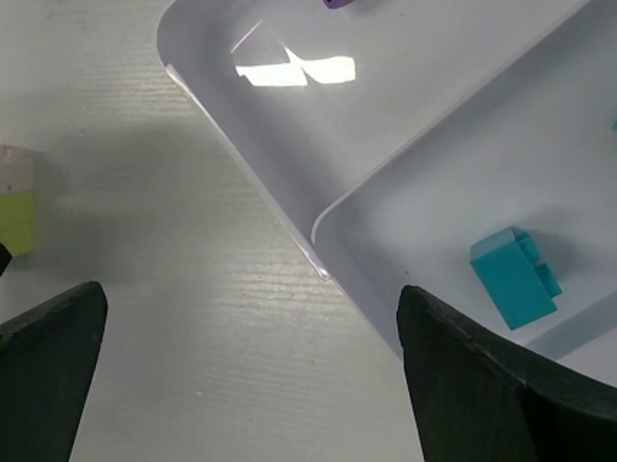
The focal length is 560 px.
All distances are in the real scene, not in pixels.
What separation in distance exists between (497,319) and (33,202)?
0.258 metres

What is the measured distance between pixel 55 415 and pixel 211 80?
7.23 inches

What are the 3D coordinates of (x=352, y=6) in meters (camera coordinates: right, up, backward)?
(0.019, 0.099, -0.248)

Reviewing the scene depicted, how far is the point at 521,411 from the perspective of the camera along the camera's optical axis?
0.253ft

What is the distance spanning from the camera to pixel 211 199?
0.286m

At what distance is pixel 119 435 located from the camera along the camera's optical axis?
334 mm

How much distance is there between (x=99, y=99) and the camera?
0.965 feet

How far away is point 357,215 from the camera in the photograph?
262mm

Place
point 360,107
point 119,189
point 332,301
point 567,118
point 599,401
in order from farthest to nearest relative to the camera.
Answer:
point 119,189 > point 332,301 > point 360,107 > point 567,118 > point 599,401

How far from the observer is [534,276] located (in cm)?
21.8

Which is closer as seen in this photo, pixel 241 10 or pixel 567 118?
pixel 567 118

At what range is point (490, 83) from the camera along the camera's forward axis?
9.24 inches

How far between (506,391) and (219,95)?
0.211 metres

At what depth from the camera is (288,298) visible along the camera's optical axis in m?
0.283

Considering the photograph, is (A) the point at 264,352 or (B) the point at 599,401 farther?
(A) the point at 264,352

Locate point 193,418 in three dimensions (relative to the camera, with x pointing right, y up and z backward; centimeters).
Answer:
(-6.5, -10.6, -31.5)

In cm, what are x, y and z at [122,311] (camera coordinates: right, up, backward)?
(-10.7, -4.6, -31.5)

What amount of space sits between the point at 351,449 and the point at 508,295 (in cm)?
12.2

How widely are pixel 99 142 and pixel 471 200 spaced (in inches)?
7.65

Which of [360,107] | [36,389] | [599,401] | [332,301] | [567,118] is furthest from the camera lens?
[332,301]

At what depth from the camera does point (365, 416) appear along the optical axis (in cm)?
28.3

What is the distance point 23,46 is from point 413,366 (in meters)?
0.284

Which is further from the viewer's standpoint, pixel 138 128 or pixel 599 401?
pixel 138 128
